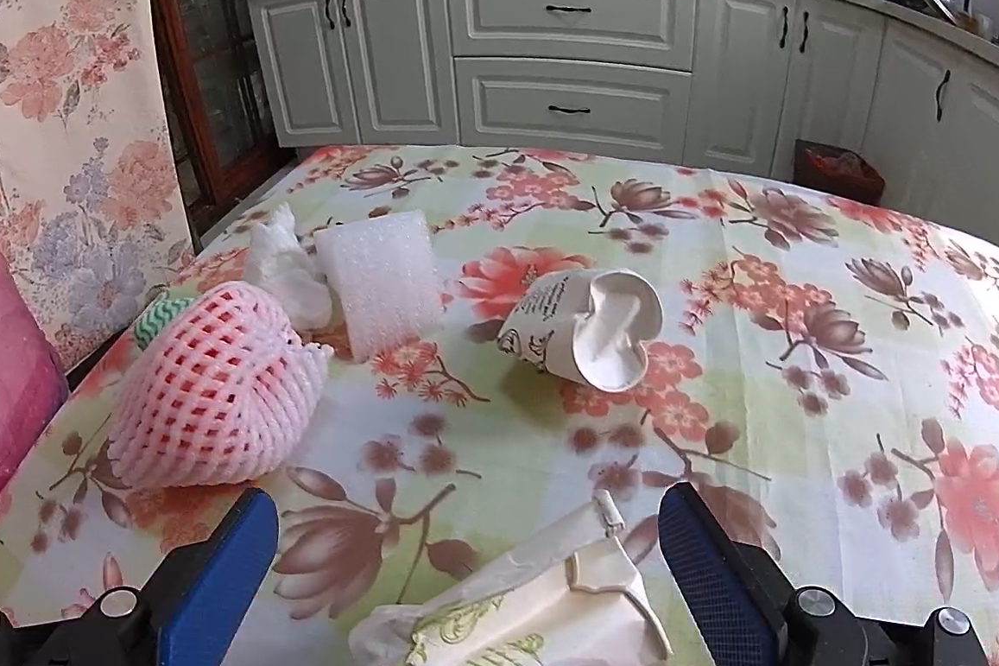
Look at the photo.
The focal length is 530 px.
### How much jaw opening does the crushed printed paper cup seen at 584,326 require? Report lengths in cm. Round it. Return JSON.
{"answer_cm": 6}

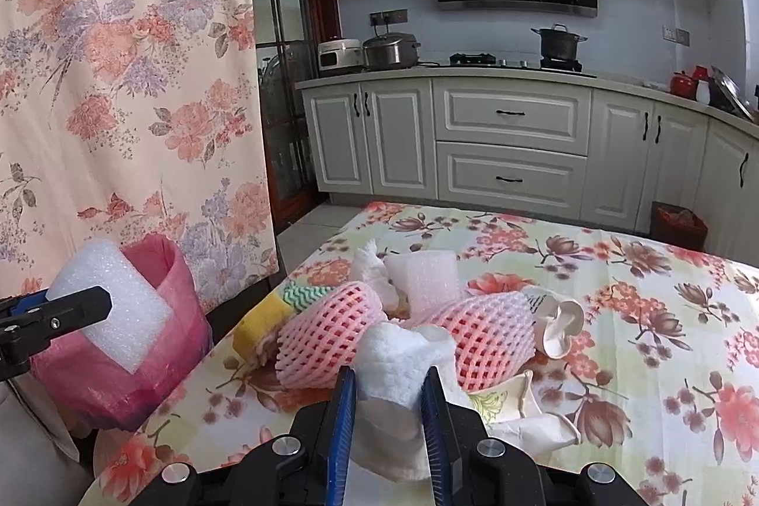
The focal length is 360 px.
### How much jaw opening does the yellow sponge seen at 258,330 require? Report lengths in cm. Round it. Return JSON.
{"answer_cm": 3}

